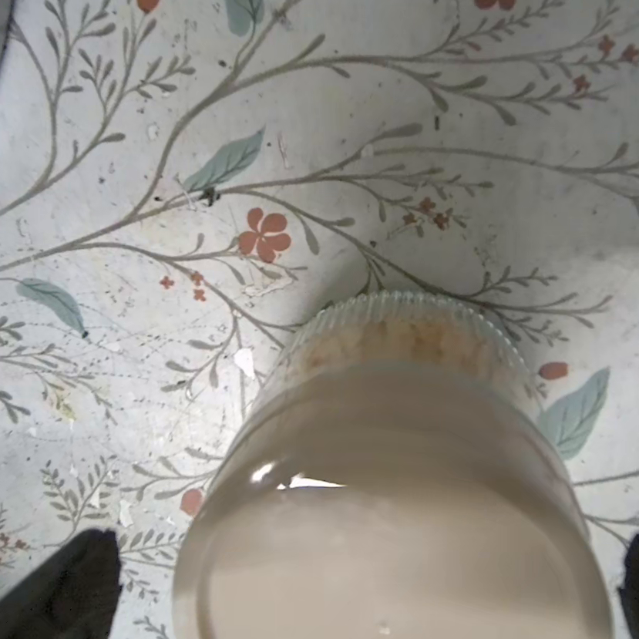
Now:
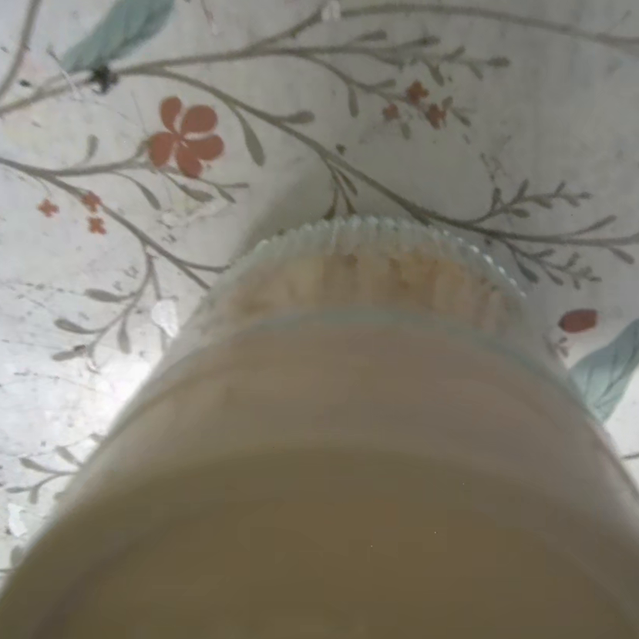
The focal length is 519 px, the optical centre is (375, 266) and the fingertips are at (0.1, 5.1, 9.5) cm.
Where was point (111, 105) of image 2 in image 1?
[214, 213]
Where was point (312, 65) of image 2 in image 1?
[353, 187]
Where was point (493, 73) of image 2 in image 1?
[482, 192]
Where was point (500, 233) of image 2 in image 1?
[490, 304]
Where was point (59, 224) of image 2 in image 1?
[174, 294]
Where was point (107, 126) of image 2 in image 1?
[211, 227]
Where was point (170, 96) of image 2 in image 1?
[255, 207]
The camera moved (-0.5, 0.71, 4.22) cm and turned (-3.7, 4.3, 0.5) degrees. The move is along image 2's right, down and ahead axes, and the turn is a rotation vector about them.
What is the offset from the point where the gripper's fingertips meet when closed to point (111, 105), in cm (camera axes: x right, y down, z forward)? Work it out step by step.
Match in image 1: (214, 213)
Lens distortion: small, but non-square pixels can throw off triangulation
Depth ≈ 10.7 cm
Right of the camera ≈ -5.4 cm
Down from the camera ≈ -3.1 cm
Offset = (right, down, depth) - fingertips = (-5.4, -3.1, 10.7) - (0.1, 5.1, 9.5) = (-5.5, -8.2, 1.2) cm
Between the fingers? no
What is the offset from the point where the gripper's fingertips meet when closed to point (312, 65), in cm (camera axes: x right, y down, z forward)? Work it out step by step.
Match in image 1: (353, 187)
Lens distortion: small
With the camera's turn undone = (353, 187) rotated by (3.7, -4.3, -0.5) degrees = (312, 152)
Disparity in y = 152 - 65 = 87 px
Pixels from centre = 152 - 266 = -114 px
Depth = (focal length · move down - pixels from centre · move ahead) / disparity = (519 · 0.71 - (-114) · 4.22) / 87 = (368.49 - (-481.08)) / 87 = 849.57 / 87 = 9.8 cm
Right of the camera ≈ -1.2 cm
Down from the camera ≈ -3.5 cm
Offset = (right, down, depth) - fingertips = (-1.2, -3.5, 9.8) - (0.1, 5.1, 9.5) = (-1.3, -8.6, 0.3) cm
Between the fingers? no
